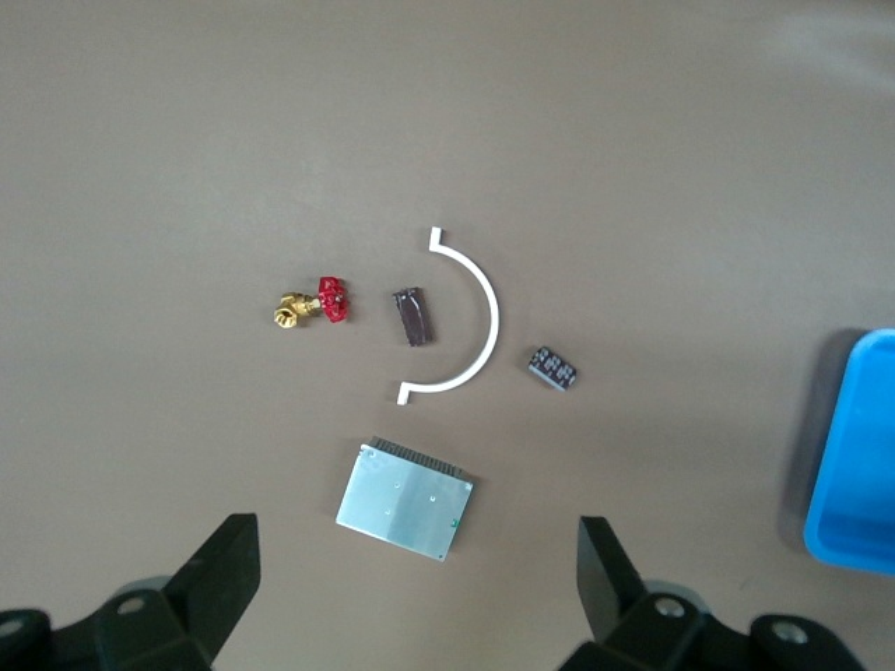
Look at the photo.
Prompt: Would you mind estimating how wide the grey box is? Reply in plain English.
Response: The span of the grey box from edge to edge is 12.9 centimetres.

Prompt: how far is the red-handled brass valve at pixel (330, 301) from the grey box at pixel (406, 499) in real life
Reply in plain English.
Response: A string stretched from the grey box at pixel (406, 499) to the red-handled brass valve at pixel (330, 301) would measure 23.3 centimetres.

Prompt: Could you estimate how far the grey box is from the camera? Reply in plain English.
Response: The grey box is at a depth of 60.1 centimetres.

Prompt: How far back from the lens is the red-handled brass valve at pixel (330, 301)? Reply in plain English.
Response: The range from the camera to the red-handled brass valve at pixel (330, 301) is 57.2 centimetres.

